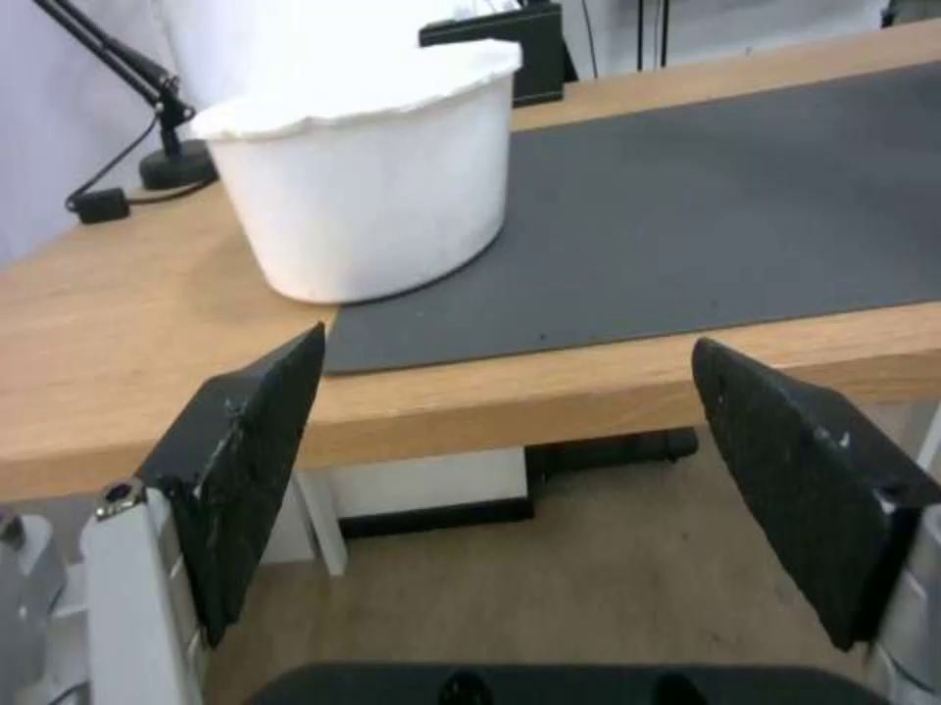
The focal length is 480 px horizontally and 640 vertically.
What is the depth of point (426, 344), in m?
0.273
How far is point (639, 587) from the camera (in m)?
1.011
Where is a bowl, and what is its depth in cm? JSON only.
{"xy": [363, 175], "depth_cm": 27.0}
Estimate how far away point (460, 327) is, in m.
0.279
